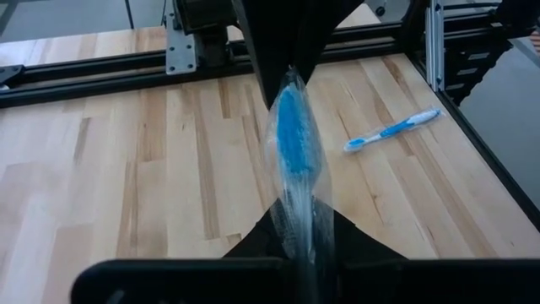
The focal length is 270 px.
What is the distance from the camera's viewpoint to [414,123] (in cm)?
42.0

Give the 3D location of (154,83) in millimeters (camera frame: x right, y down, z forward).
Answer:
(-198, -120, 459)

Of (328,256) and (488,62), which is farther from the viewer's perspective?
(488,62)

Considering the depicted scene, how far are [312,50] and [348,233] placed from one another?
0.192ft

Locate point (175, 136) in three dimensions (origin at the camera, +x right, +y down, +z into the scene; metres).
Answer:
(-0.146, -0.027, 0.409)

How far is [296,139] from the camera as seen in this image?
7.0 centimetres

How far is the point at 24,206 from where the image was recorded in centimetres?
34.5

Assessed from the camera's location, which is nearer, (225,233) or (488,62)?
(225,233)

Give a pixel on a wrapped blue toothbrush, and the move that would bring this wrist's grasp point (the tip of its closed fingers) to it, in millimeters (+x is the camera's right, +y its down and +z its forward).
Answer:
[295,160], offset (-4, -17, -40)

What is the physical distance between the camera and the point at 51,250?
317 mm

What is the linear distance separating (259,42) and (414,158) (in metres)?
0.377

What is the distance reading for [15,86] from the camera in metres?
0.448

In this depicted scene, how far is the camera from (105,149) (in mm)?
395

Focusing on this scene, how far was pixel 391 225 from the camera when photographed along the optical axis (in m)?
0.338

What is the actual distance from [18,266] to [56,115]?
230mm

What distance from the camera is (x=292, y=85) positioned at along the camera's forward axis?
0.078 metres

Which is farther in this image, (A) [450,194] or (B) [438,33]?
(B) [438,33]

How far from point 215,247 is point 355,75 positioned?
0.371 metres
